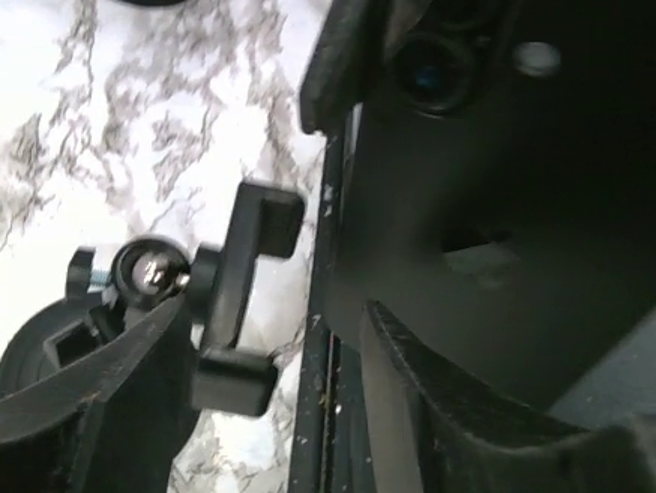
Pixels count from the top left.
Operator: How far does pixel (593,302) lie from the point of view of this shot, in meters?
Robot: I'd estimate 0.121 m.
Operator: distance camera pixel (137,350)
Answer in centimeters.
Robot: Roughly 10.6 cm from the viewpoint.
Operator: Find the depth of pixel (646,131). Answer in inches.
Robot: Roughly 3.7 in.
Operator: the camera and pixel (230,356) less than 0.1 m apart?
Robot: no
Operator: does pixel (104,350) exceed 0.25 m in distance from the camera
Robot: no
